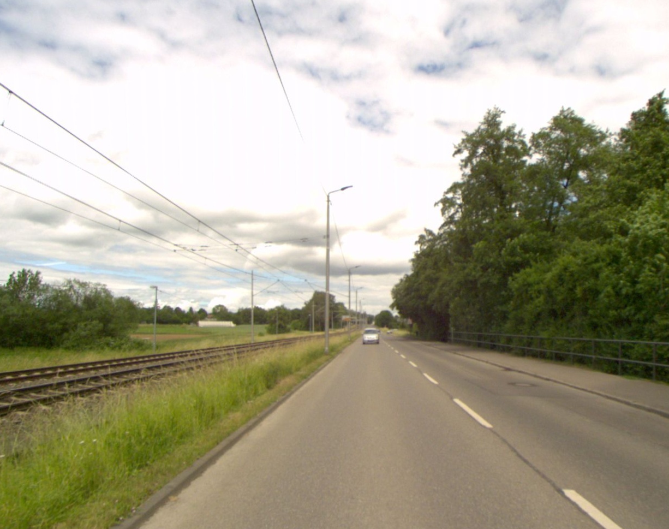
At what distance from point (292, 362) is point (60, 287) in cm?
5419

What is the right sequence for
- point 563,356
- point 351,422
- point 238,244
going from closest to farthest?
point 351,422 < point 563,356 < point 238,244

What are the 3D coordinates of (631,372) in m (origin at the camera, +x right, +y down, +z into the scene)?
(9.67, 3.48, 15.15)

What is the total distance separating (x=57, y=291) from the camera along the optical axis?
60350mm

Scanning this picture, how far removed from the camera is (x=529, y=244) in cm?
2896

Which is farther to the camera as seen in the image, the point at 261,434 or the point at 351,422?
the point at 351,422

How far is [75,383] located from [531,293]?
1982 cm

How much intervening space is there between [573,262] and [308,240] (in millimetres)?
13585

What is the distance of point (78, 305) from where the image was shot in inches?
2470

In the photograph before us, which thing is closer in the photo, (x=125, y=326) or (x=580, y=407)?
(x=580, y=407)

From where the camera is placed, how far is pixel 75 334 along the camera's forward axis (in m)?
59.6

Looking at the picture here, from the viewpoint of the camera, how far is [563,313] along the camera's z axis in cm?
2204

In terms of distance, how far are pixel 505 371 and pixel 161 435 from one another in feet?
50.9

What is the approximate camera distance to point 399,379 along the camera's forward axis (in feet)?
50.0

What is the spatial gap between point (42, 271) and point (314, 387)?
5893 centimetres

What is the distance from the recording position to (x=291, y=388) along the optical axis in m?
13.0

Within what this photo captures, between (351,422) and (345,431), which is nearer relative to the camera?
(345,431)

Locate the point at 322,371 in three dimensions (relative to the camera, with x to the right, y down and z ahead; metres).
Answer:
(-0.40, 4.13, 18.80)

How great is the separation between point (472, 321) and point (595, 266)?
78.4 feet

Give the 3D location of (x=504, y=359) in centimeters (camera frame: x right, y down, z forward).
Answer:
(856, 475, 2387)

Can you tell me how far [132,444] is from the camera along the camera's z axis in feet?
18.5

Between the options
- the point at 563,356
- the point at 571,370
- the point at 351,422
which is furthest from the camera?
the point at 563,356

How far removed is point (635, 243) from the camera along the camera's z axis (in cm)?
1581
